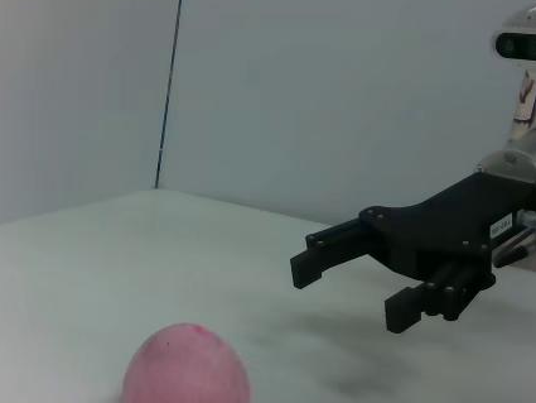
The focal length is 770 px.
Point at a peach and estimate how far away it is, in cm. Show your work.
Location: (188, 384)
Opposite edges: (122, 384), (249, 384)
Span in pixels = 249 − 122 = 127 px
True span ≈ 6.0 cm
Distance = focal length × true span / span in pixels = 770 × 6.0 / 127 = 36.4 cm
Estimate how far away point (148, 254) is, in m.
0.648
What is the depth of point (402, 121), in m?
0.777
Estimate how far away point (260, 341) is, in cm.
49.3
